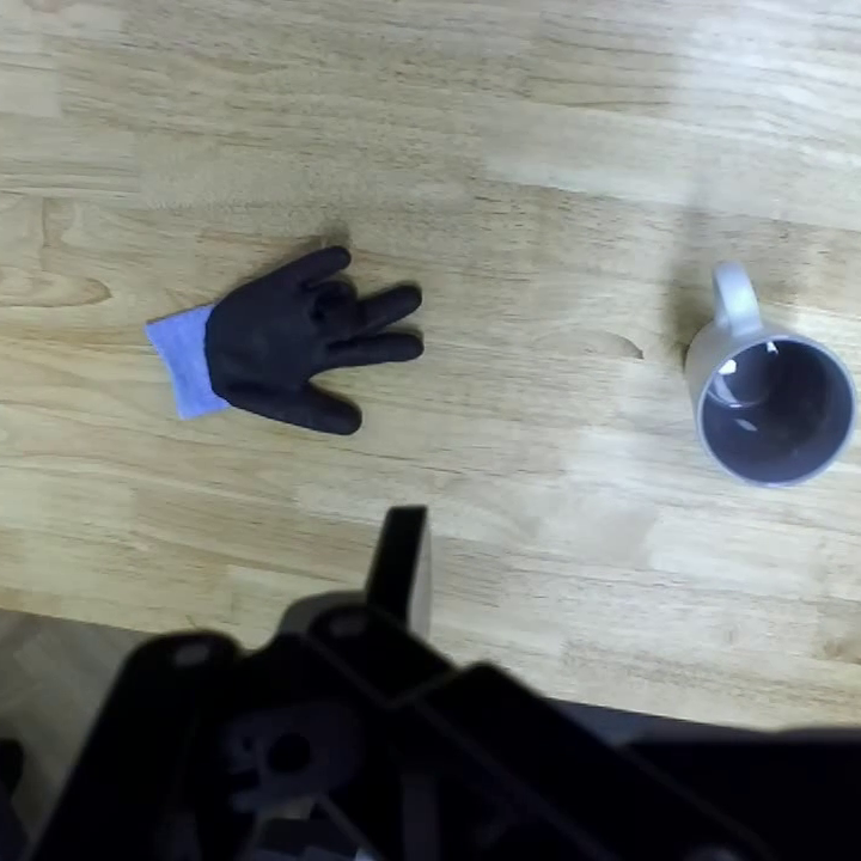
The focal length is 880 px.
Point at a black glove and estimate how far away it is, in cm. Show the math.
Location: (280, 340)
Endpoints: (269, 418), (345, 276)
Span in the image = √((345 − 269)² + (418 − 276)²) = 161 px
Physical span ≈ 11.3 cm
Depth = focal length × physical span / span in the image = 880 × 11.3 / 161 = 61.8 cm
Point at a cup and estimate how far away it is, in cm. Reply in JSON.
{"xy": [775, 407], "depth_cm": 57.5}
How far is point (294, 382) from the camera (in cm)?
60.7
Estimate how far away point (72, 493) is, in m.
0.664
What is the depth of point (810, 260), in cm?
56.7
